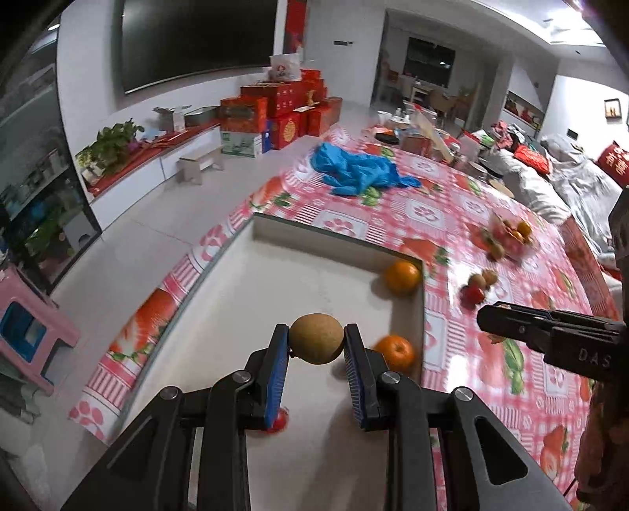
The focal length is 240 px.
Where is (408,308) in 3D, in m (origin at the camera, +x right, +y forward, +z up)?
(0.100, 0.248, -0.043)

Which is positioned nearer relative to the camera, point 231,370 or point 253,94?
point 231,370

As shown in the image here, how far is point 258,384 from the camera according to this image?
7.2 cm

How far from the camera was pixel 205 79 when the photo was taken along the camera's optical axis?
4.748ft

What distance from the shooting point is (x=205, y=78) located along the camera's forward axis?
4.732 ft

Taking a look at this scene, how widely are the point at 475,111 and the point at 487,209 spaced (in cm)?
484.8

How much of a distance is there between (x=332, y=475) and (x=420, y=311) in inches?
6.71

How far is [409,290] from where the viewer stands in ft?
0.824

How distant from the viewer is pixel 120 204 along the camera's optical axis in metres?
1.051

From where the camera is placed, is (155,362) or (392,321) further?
(392,321)

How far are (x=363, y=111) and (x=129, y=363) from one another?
168.26 inches

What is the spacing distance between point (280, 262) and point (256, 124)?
1.695m

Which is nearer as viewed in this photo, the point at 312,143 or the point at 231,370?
the point at 231,370

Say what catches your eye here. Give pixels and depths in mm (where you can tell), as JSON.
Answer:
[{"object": "white tray", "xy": [275, 275], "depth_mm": 265}, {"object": "brown kiwi", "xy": [317, 338], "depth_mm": 103}, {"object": "pink stool", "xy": [28, 334]}, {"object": "red fruit", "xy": [474, 296], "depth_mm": 260}, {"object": "pink checked tablecloth", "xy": [488, 375], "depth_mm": 202}, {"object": "cherry tomato", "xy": [277, 421]}]

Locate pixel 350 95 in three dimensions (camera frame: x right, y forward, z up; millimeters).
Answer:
(608, 3528, 3125)

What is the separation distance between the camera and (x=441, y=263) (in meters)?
0.313

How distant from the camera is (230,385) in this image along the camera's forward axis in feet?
0.226

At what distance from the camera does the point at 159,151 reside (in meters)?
1.161
